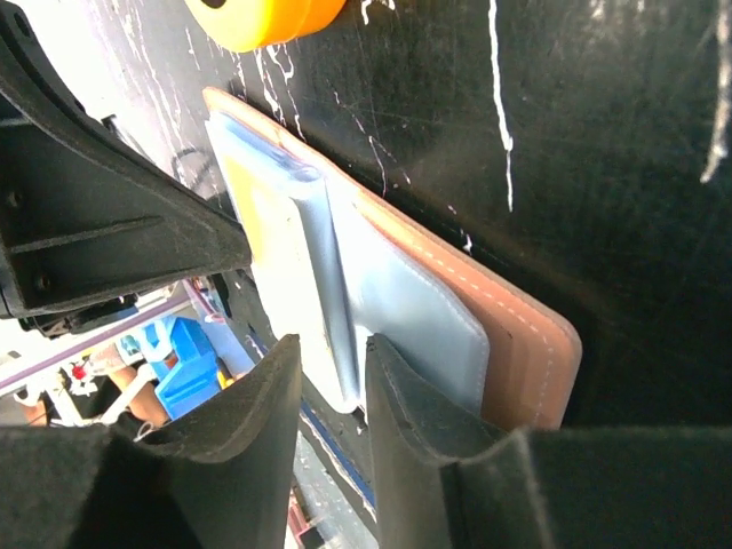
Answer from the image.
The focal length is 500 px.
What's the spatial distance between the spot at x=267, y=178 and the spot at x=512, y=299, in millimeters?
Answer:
81 mm
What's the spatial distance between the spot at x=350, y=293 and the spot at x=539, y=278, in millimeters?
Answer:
65 mm
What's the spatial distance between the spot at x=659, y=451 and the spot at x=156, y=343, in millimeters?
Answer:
903 mm
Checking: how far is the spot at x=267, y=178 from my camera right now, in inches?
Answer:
5.4 in
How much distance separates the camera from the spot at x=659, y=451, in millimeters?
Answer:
34 mm
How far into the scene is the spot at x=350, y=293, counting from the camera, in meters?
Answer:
0.138 m
